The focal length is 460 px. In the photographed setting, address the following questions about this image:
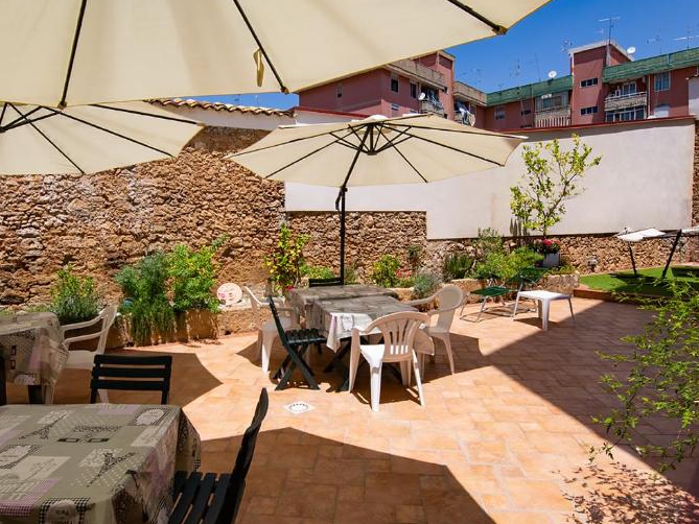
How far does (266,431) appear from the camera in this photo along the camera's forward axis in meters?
3.58

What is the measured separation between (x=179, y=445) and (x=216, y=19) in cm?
185

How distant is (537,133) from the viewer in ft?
36.7

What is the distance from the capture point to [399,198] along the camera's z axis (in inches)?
383

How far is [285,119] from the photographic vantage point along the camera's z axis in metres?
8.36

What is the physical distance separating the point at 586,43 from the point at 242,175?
3000 cm

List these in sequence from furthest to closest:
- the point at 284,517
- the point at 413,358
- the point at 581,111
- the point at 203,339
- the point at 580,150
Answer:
the point at 581,111 > the point at 580,150 > the point at 203,339 > the point at 413,358 > the point at 284,517

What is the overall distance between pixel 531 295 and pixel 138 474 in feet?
21.1

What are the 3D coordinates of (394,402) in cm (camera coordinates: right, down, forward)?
(39, 125, 421)

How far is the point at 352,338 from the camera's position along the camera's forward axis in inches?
166

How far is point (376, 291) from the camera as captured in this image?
5.57 m

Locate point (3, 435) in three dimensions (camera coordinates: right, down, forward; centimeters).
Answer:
(-136, 68, 177)

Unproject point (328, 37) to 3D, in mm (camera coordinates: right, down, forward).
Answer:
(-89, -915, 1860)

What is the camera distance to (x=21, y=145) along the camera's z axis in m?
4.11

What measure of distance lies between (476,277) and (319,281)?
4.22m

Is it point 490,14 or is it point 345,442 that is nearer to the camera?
point 490,14

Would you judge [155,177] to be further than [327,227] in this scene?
No

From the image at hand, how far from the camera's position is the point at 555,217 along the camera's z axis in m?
11.0

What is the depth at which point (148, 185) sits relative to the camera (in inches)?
287

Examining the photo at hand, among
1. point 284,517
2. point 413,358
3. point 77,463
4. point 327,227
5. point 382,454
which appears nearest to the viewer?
point 77,463

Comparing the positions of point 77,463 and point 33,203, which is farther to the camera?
point 33,203

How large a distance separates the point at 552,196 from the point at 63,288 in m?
10.3

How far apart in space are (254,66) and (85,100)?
2.62ft
